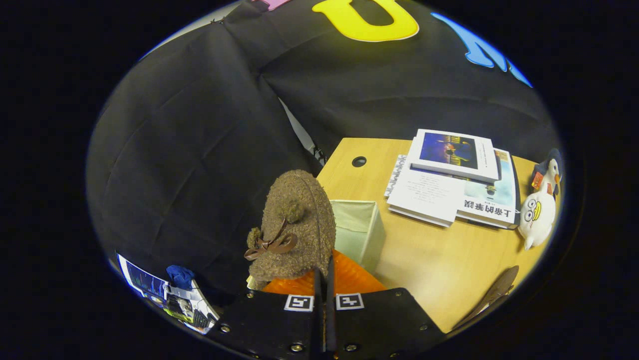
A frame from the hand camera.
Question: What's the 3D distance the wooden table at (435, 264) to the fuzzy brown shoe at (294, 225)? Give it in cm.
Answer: 34.7 centimetres

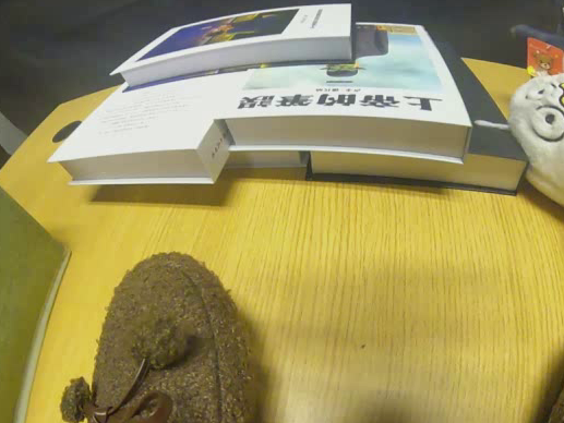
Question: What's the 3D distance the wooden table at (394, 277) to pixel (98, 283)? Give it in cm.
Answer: 22.0 centimetres

